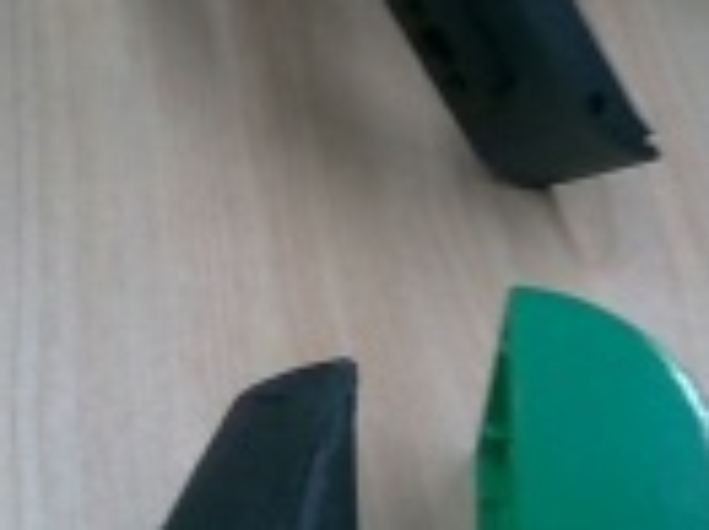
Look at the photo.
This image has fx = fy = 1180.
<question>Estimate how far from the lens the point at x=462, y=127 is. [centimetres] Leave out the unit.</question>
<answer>16.0</answer>
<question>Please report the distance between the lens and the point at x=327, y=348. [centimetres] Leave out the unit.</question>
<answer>14.7</answer>
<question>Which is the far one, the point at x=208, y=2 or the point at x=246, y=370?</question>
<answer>point at x=208, y=2</answer>
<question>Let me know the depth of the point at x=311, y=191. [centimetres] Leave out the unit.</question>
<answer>16.4</answer>
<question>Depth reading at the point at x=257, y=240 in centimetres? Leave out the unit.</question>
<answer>15.8</answer>
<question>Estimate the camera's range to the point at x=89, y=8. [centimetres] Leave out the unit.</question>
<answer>18.6</answer>
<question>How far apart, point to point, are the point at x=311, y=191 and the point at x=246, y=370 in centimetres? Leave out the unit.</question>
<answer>3.0</answer>
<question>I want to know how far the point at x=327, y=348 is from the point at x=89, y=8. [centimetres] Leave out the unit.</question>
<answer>7.1</answer>
